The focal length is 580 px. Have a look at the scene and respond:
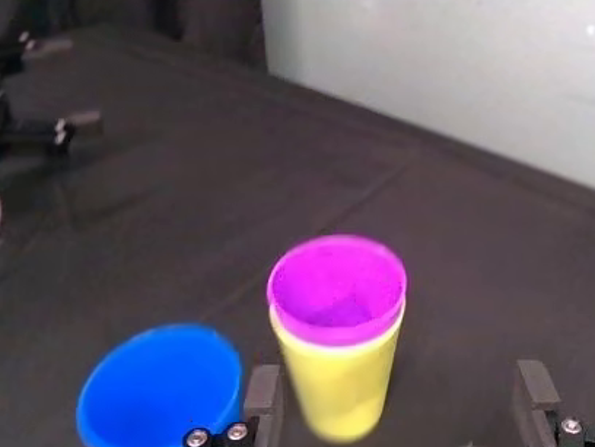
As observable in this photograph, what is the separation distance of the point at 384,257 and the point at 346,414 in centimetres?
8.0

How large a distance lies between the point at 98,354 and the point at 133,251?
3.76 inches

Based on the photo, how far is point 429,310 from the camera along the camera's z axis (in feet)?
1.222

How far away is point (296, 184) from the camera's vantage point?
1.642 ft

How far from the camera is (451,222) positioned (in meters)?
0.442

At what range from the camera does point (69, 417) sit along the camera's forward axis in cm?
33.5

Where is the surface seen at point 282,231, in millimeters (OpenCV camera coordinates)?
(-11, 6, 452)

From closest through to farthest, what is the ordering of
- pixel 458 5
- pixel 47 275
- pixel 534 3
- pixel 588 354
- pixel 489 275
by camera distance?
pixel 588 354
pixel 489 275
pixel 47 275
pixel 534 3
pixel 458 5

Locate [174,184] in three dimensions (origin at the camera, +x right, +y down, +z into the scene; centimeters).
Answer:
(-10.6, -3.4, 51.4)

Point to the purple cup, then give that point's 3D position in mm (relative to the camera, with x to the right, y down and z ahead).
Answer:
[337,289], at (21, 35, 302)

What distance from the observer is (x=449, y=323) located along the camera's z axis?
36.3cm

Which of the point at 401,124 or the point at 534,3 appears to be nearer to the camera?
the point at 401,124

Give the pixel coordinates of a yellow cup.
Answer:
(334,386)

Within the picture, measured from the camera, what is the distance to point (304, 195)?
48.8 centimetres

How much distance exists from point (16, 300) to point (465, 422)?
1.003 feet

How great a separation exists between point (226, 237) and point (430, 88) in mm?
532

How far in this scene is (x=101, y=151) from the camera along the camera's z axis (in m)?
0.570

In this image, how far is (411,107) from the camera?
35.74 inches

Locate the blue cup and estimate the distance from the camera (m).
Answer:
[162,399], 0.287 m

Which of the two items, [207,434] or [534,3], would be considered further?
[534,3]
